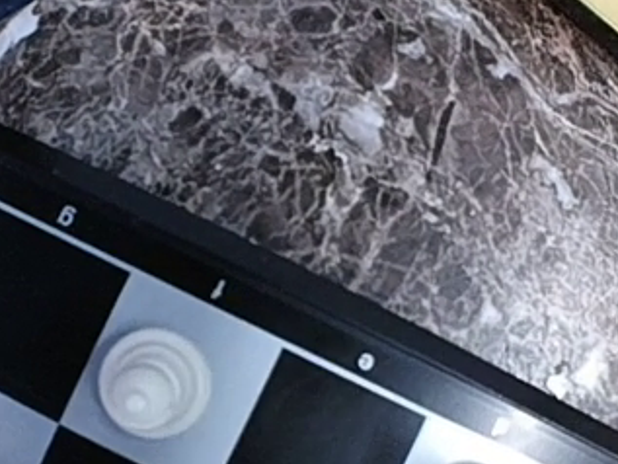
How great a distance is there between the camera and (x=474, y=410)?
12.7cm

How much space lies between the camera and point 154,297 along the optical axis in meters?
0.122

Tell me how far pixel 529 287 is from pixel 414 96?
0.170 ft

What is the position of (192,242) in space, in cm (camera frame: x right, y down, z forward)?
(-2.2, 0.2, 12.5)

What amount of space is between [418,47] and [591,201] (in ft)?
0.187

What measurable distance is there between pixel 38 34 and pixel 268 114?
58 millimetres

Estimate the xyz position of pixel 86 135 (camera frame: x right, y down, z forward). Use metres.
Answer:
(-0.049, -0.022, 0.142)

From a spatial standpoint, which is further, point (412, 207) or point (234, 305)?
point (412, 207)

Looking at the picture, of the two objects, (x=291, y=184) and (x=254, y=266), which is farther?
(x=291, y=184)

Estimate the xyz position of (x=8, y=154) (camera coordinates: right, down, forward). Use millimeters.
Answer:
(-58, -16, 121)

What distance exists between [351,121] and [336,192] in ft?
0.056

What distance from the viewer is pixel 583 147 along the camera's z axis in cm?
16.0

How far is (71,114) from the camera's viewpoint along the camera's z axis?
14.2 cm

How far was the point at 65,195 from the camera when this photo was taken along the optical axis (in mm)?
122

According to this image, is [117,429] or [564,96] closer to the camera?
[117,429]

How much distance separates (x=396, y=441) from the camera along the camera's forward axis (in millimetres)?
124

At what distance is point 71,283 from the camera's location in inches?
4.71

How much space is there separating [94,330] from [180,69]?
6.3 cm

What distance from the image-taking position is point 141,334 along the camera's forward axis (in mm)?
116

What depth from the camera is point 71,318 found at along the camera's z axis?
0.388 ft
